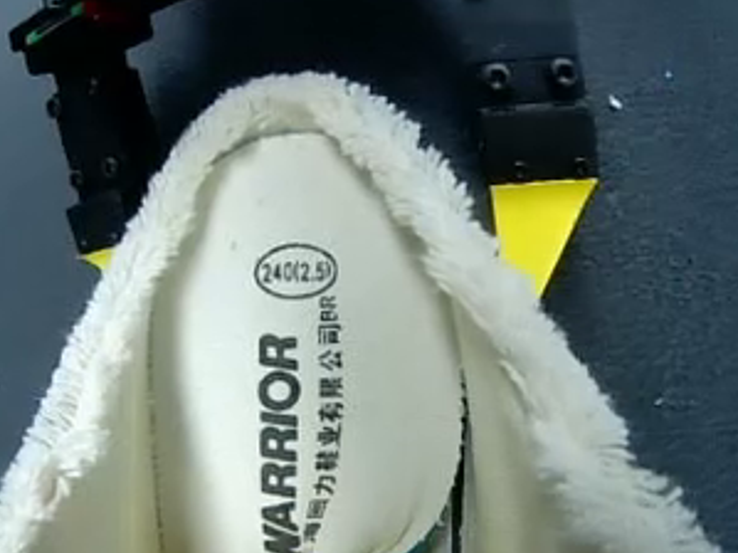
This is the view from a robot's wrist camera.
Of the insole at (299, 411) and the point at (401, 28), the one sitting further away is the point at (401, 28).
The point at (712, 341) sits 10.6 centimeters from the camera.
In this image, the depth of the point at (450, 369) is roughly 9.6 centimeters.
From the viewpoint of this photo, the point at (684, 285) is 11.1 centimeters away.
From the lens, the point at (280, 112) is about 10.2 centimeters away.
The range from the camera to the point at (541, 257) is 9.5 centimeters.
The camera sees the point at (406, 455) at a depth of 9.5 centimeters.
